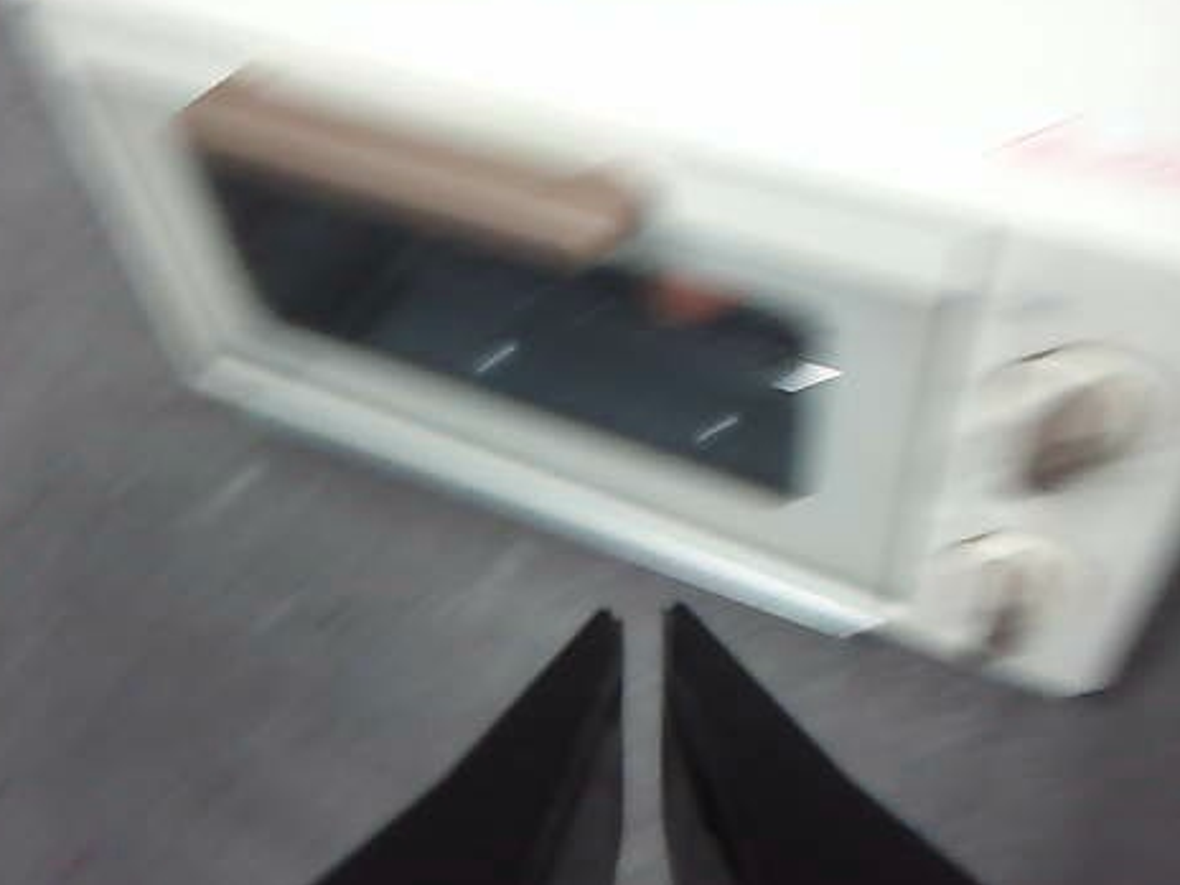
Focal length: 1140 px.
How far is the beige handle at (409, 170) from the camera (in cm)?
29.6
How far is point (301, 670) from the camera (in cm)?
41.0
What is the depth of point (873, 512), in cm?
34.2
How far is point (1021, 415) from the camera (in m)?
0.282
